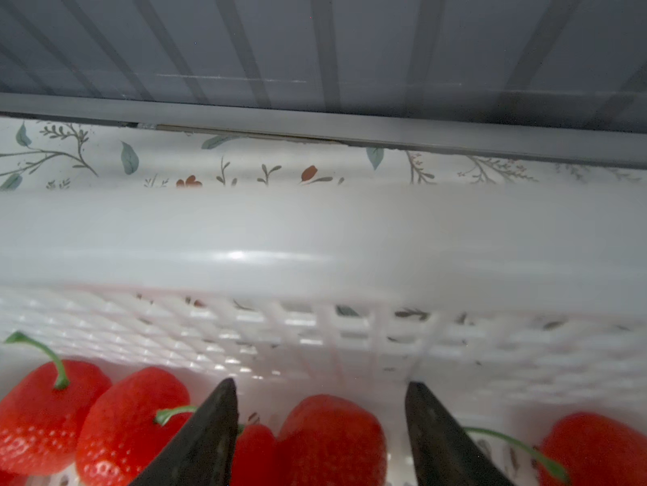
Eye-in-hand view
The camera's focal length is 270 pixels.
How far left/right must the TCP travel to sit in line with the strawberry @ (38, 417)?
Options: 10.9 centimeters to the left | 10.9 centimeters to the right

10.9 centimeters to the left

